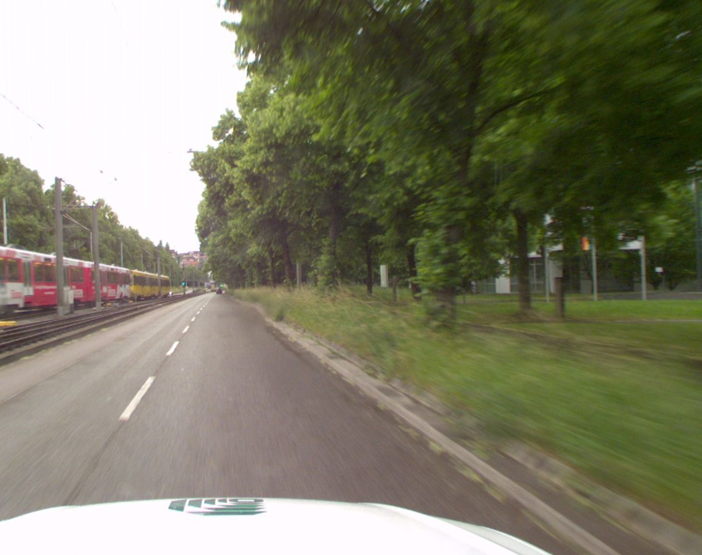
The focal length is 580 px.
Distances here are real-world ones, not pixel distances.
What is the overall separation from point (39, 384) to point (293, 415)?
4.29 metres

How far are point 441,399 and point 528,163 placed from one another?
8737mm

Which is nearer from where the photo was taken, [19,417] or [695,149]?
[19,417]

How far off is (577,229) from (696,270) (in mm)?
36483

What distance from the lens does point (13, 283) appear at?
84.0 feet

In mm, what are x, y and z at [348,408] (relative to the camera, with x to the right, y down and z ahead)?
(-114, 1535, 7108)

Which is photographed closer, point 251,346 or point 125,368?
point 125,368

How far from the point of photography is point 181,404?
7.00 meters

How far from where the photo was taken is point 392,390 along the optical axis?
25.2 feet

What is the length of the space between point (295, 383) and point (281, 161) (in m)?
10.7

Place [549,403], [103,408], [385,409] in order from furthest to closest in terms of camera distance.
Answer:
[385,409] > [103,408] > [549,403]

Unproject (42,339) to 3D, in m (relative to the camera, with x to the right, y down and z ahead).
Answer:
(-8.68, 1.73, 14.81)

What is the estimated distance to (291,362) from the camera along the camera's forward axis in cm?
1104

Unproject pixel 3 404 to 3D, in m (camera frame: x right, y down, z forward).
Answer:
(-4.44, 1.63, 6.61)

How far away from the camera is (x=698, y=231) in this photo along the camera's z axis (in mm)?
47203

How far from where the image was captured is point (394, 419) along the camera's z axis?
6.69 metres

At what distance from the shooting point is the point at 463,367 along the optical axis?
6.31 m

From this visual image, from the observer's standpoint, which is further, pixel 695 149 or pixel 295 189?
pixel 295 189

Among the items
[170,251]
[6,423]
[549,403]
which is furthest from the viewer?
[170,251]

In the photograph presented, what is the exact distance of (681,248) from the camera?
4739 cm

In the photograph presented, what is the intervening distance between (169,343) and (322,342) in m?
3.90

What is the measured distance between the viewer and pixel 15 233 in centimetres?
5699

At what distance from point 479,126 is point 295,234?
26.9 meters
